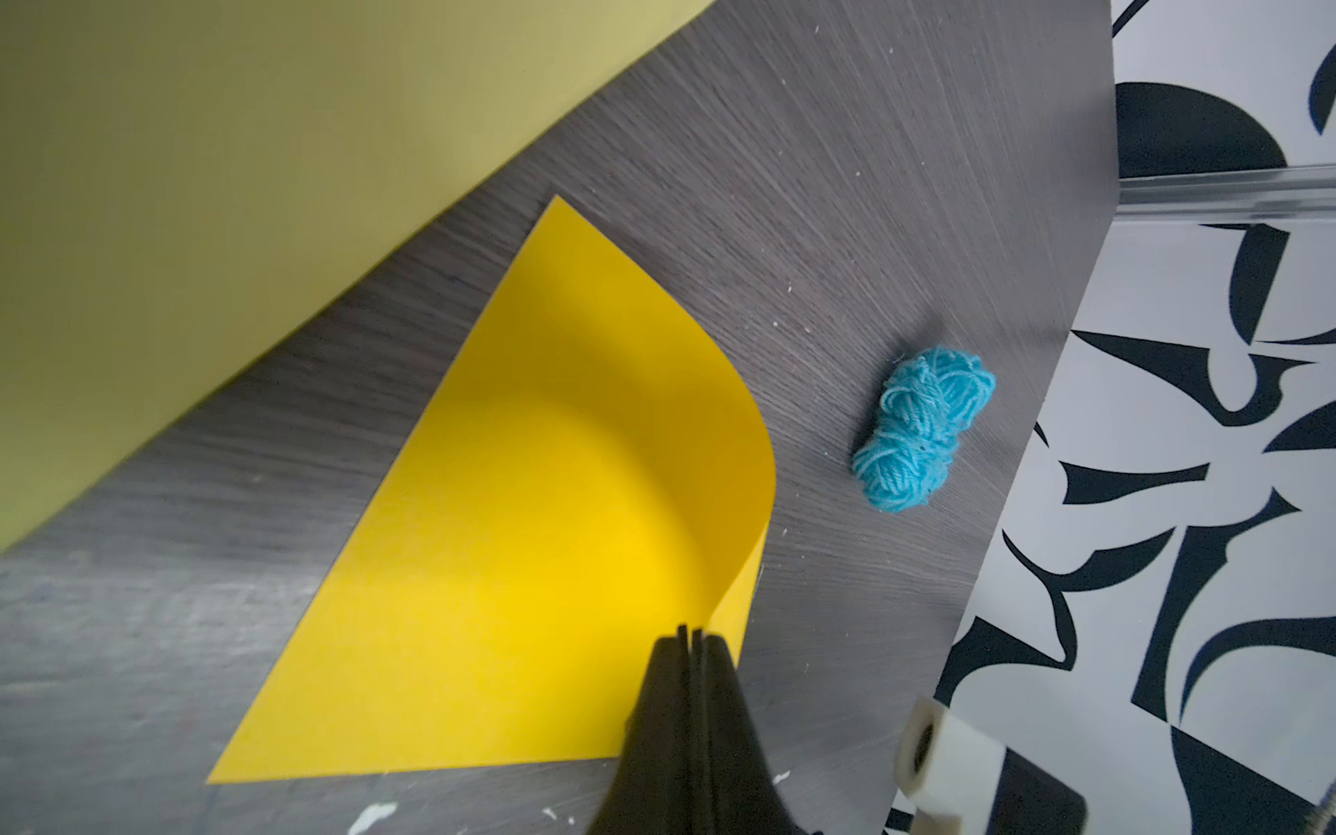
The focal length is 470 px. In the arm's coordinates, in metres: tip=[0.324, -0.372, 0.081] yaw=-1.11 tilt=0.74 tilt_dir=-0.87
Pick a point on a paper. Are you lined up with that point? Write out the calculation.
Paper: pixel (541, 543)
Spot straight below the gripper: (545, 537)
Gap right in the picture ≈ -0.001 m
Gap up in the picture ≈ -0.002 m
Picture right, in the arm's axes = (cos(yaw), sin(yaw)) = (cos(-1.11), sin(-1.11)) = (0.445, -0.896)
Picture up, in the arm's axes = (-sin(yaw), cos(yaw)) = (0.896, 0.445)
Move = gap right * picture right + gap up * picture up = -0.001 * (0.445, -0.896) + (-0.002) * (0.896, 0.445) = (-0.002, 0.000) m
Target = tip + move = (0.324, -0.372) + (-0.002, 0.000) = (0.322, -0.372) m
Length of the move = sqrt((-0.002)^2 + 0.000^2) = 0.002 m
Lined up (within 0.02 m)? 0.002 < 0.02, so yes
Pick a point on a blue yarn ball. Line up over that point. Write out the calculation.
Blue yarn ball: pixel (925, 434)
Spot straight below the gripper: (545, 537)
Gap right in the picture ≈ 0.183 m
Gap up in the picture ≈ -0.007 m (as if seen from straight overhead; perspective puts the point's pixel above the landing spot)
Picture right, in the arm's axes = (cos(yaw), sin(yaw)) = (cos(-1.11), sin(-1.11)) = (0.445, -0.896)
Picture up, in the arm's axes = (-sin(yaw), cos(yaw)) = (0.896, 0.445)
Move = gap right * picture right + gap up * picture up = 0.183 * (0.445, -0.896) + (-0.007) * (0.896, 0.445) = (0.075, -0.167) m
Target = tip + move = (0.324, -0.372) + (0.075, -0.167) = (0.399, -0.539) m
Length of the move = sqrt(0.075^2 + (-0.167)^2) = 0.183 m
Already lined up (within 0.02 m)? 0.183 >= 0.02, so no
